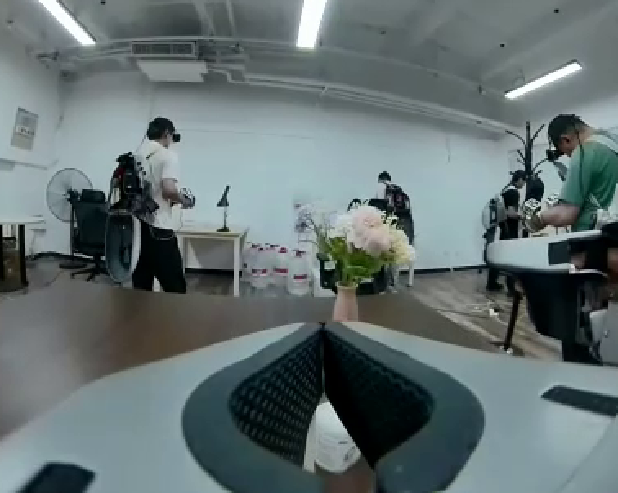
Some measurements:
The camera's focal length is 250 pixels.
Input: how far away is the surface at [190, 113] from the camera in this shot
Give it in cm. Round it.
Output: 296
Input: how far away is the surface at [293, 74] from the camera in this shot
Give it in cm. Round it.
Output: 299
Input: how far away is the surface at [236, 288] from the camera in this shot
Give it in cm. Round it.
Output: 256
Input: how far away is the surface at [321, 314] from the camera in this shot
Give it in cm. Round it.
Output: 67
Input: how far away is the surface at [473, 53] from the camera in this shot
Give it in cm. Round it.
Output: 259
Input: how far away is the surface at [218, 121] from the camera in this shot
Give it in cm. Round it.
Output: 304
